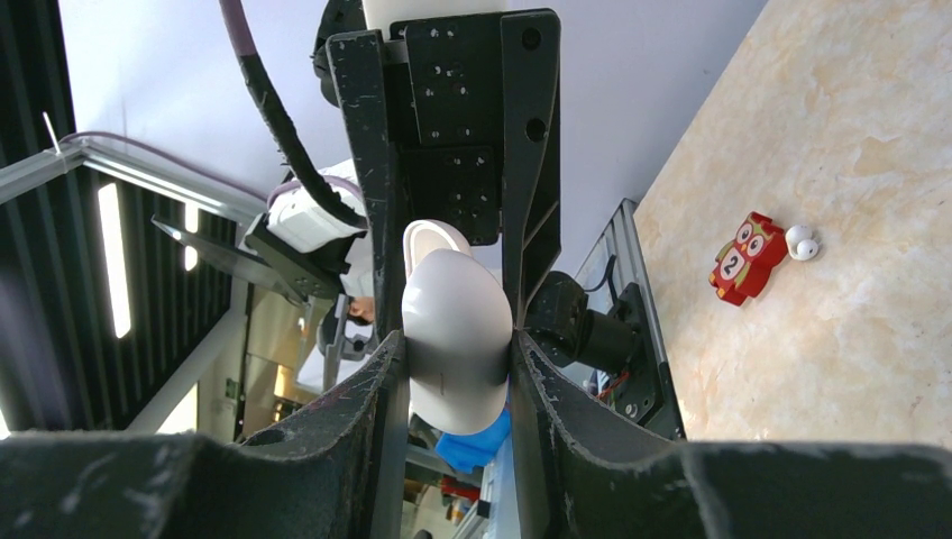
- Need the owl block at <751, 253>'s length. Report lengths in inches. Answer in a sentence.
- Based on the photo, the length of the owl block at <751, 253> is estimated at 2.8 in.
- What is the distance between the earbud at <802, 244> and the owl block at <751, 253>, measured point to point? Report lengths in inches. Answer in a sentence.
- The 3D distance between the earbud at <802, 244> and the owl block at <751, 253> comes to 1.7 in.
